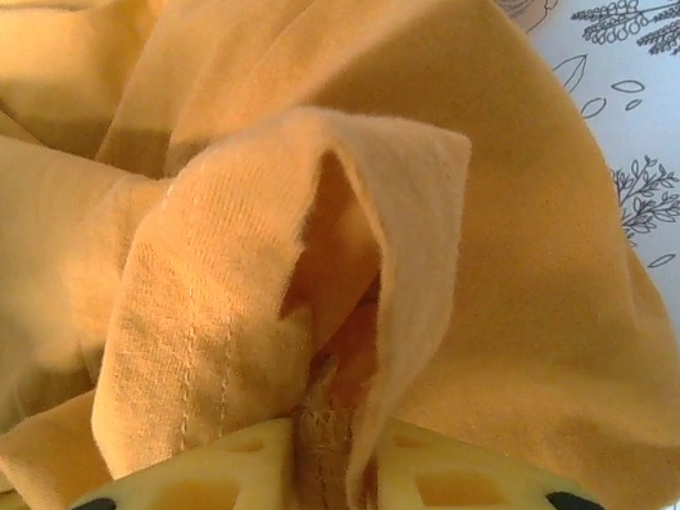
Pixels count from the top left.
Prompt: Can you tell how far the cloth at <524, 275> is from the camera?
Response: 10.5 cm

Prompt: Can you tell how far point <536, 222> is from the camera?
Response: 10.3 cm

Prompt: Can you tell how far point <593, 488> is from the camera?
Response: 10.7 cm

Prompt: Can you tell how far point <479, 35> is from the camera?
Response: 9.3 cm

Prompt: Can you tell how far point <303, 266> is from the camera?
Response: 7.6 cm

